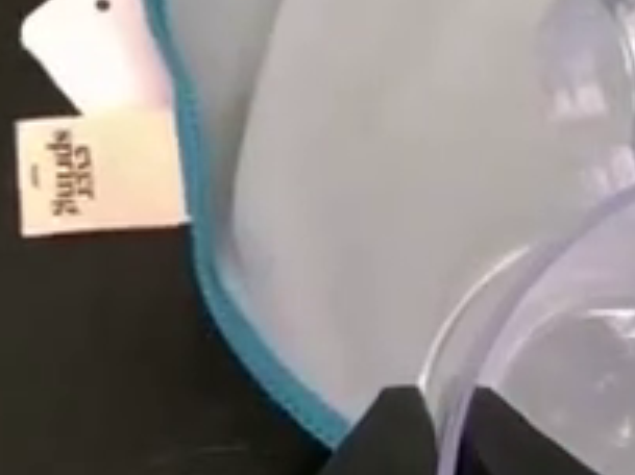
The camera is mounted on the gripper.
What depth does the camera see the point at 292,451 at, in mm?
Around 209 mm
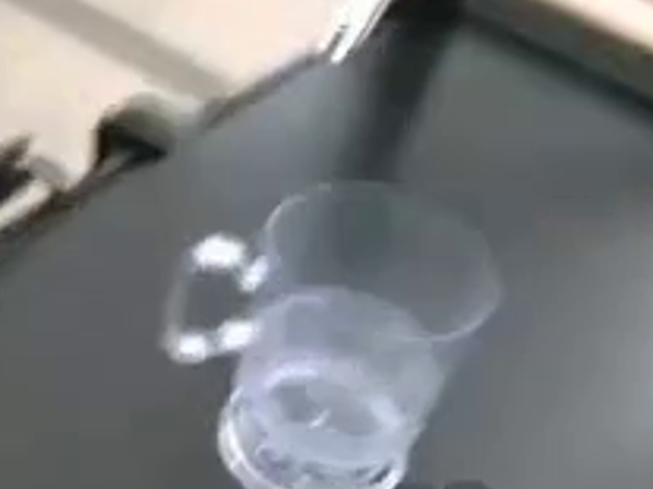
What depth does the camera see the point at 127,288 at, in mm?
Around 403 mm
